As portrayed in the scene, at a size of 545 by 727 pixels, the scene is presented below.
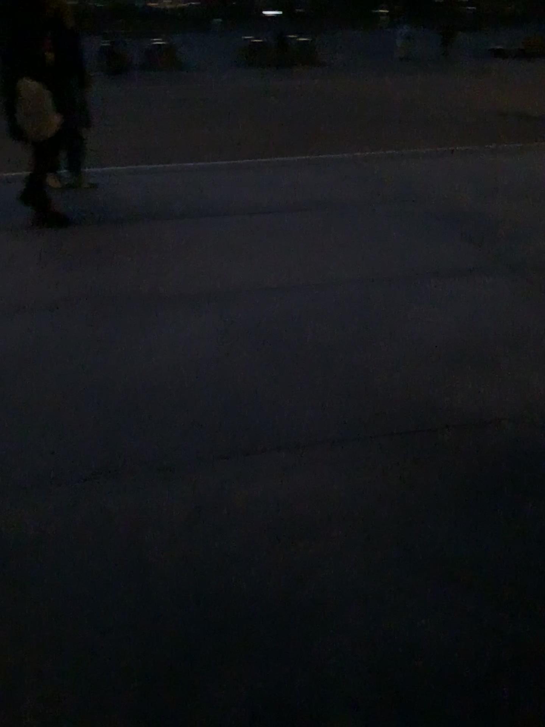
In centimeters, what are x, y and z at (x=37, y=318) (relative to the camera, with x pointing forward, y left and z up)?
(309, 120, 19)

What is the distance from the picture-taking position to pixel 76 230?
14.2 ft

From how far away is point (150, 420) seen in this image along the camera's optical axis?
7.58ft

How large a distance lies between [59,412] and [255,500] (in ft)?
3.01

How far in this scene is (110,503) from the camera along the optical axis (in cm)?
193

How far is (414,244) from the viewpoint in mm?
3959

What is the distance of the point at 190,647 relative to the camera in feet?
4.90

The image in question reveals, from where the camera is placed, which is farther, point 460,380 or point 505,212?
point 505,212

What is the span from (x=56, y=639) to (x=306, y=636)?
2.06ft

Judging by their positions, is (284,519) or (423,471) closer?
(284,519)

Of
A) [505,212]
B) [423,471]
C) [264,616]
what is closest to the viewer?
[264,616]

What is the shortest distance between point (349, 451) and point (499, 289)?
1701 millimetres

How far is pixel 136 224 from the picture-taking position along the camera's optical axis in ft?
14.4

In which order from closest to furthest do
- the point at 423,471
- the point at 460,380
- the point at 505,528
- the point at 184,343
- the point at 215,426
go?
1. the point at 505,528
2. the point at 423,471
3. the point at 215,426
4. the point at 460,380
5. the point at 184,343

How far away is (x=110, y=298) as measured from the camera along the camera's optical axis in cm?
328

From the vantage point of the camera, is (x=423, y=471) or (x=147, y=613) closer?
(x=147, y=613)

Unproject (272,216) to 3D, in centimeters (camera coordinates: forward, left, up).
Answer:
(452, -1, 104)

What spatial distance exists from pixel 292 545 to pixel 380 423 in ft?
2.28

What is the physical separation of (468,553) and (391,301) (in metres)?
1.72

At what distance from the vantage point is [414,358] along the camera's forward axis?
270cm

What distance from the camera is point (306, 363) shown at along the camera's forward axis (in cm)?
267

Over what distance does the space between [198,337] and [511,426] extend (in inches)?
56.3

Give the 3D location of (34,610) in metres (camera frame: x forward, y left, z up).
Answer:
(1.59, 0.62, -0.67)
